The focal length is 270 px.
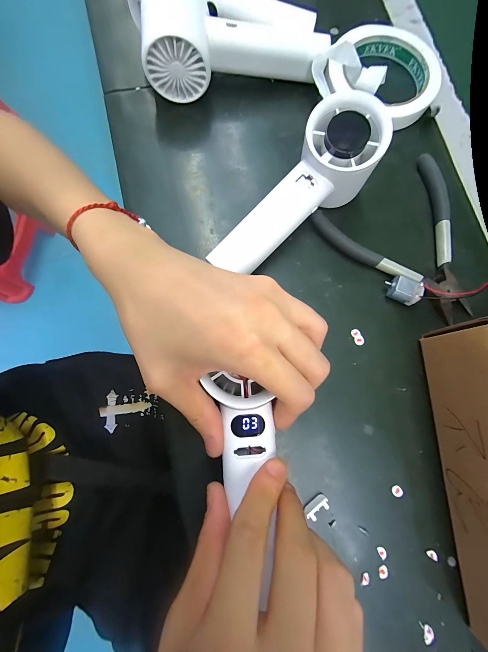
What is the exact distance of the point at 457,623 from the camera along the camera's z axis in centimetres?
18.2

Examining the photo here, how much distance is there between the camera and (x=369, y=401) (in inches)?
8.39

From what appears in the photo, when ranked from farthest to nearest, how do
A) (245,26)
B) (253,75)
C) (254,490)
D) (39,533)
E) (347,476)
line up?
(39,533) → (253,75) → (245,26) → (347,476) → (254,490)

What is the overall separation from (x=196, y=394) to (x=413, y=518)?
0.188 meters

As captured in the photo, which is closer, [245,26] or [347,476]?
[347,476]

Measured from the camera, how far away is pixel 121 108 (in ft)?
0.822

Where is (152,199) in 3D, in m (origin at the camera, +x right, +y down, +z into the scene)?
(-0.080, -0.110, 0.238)

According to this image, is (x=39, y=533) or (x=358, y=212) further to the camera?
(x=39, y=533)

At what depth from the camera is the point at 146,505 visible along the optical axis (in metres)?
0.336

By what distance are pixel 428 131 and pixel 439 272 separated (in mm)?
147

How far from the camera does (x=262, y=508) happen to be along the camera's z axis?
13.2 cm

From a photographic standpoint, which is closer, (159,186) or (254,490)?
(254,490)

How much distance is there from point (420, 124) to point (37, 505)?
0.545 m

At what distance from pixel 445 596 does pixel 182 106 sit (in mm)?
447

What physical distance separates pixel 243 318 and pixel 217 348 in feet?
0.067

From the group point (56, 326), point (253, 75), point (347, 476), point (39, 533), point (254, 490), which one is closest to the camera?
point (254, 490)

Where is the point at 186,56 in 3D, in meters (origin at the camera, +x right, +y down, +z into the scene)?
(-0.046, -0.214, 0.218)

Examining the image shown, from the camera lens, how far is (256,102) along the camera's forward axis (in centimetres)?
26.5

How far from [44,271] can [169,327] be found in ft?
3.444

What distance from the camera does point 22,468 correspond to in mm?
237

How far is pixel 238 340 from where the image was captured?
0.133 metres

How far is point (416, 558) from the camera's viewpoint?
190mm

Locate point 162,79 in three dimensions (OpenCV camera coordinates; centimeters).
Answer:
(-7.0, -21.0, 23.4)
